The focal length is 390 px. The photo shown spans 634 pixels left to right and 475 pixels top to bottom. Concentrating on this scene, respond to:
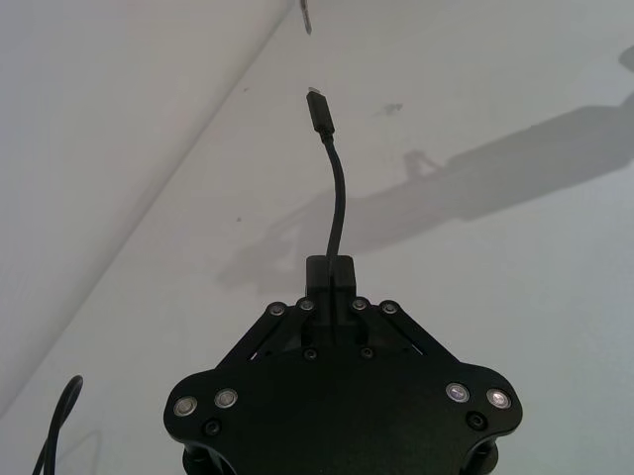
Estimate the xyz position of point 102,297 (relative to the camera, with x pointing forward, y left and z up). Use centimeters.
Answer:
(48.6, 26.8, -7.3)

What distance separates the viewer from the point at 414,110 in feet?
1.460

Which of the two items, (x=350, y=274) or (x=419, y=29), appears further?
(x=419, y=29)

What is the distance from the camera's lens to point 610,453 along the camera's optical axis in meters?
0.203

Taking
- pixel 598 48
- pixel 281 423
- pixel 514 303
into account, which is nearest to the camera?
pixel 281 423

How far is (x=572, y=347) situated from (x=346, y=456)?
214mm

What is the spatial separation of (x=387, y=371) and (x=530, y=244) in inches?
9.09

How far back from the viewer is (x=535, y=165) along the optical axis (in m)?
0.332

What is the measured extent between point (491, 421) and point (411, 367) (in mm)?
24

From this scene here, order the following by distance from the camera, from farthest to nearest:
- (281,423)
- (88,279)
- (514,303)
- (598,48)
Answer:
(88,279)
(598,48)
(514,303)
(281,423)

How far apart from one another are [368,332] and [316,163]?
35.6 cm

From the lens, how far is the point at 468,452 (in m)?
0.091

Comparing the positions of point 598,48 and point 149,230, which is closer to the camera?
point 598,48

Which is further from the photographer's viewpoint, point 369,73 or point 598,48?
point 369,73

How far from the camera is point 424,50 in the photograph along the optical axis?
1.671 ft

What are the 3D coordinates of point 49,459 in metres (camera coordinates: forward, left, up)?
(0.352, 0.243, -0.201)

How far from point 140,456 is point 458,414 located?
319 mm

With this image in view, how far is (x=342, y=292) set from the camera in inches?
6.25

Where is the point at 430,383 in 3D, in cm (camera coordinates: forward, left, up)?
(10.8, -3.2, -4.0)

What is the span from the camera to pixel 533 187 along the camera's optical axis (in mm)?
320

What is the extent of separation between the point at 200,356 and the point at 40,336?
0.750 ft

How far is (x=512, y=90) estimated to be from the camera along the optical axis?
398 mm

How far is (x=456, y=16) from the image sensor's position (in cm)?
52.6
